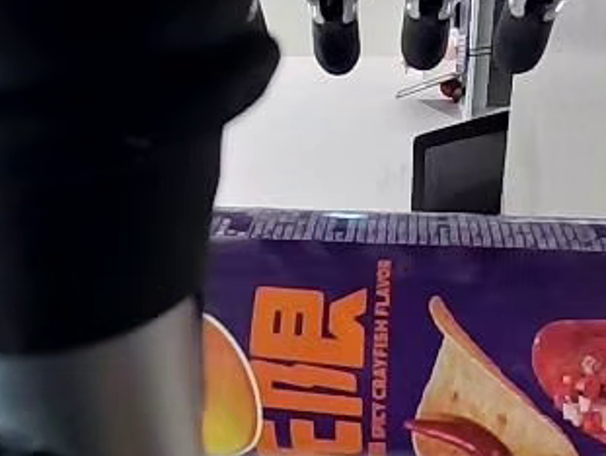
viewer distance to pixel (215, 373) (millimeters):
133
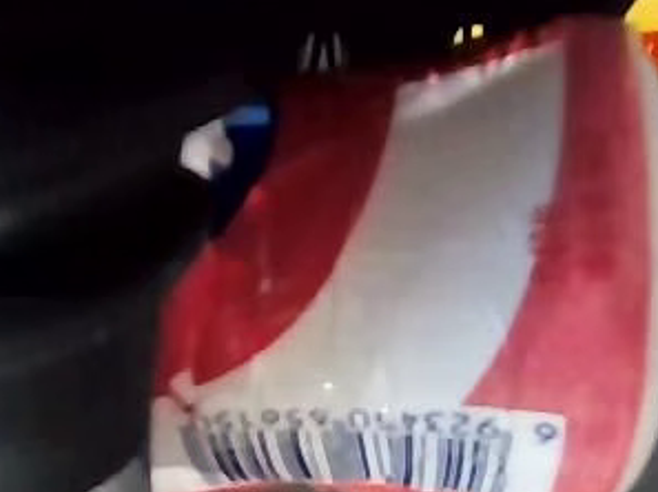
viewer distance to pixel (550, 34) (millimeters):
86
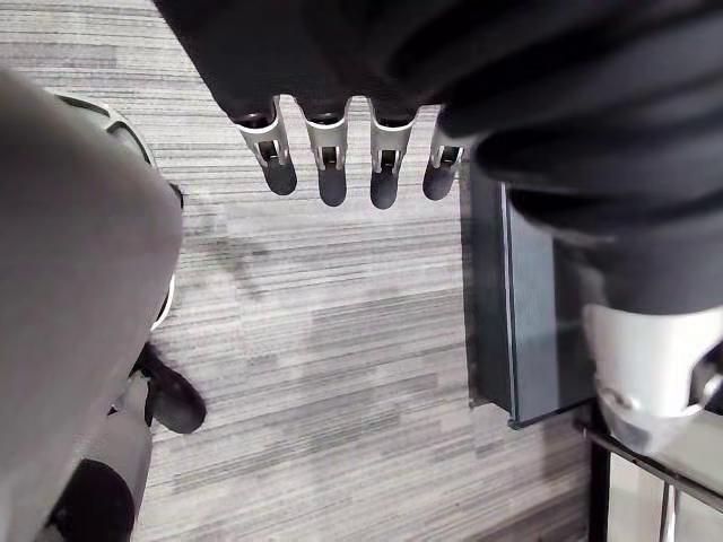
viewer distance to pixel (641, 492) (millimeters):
803
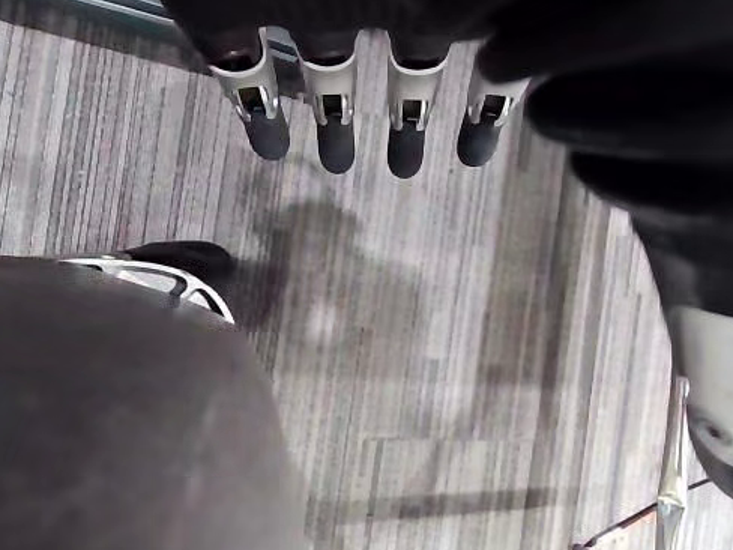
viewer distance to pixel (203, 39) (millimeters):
92
